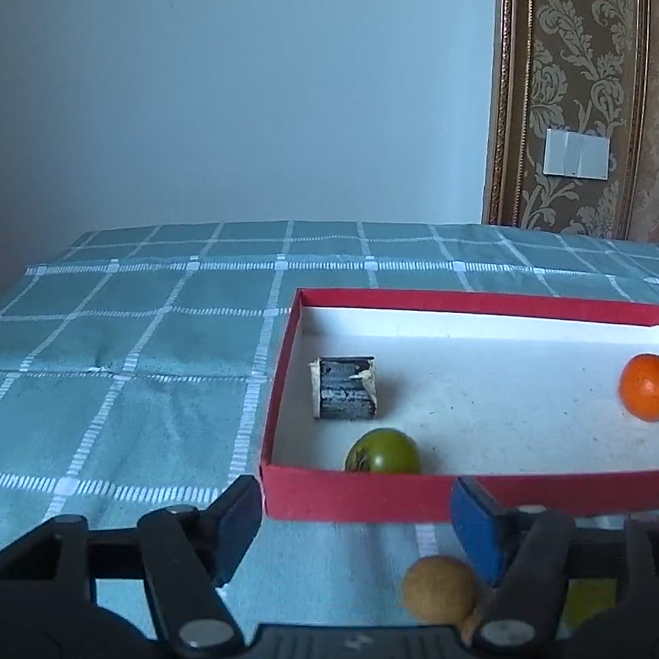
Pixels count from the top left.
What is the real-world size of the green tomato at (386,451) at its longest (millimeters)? 30
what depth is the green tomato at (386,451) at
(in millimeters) 218
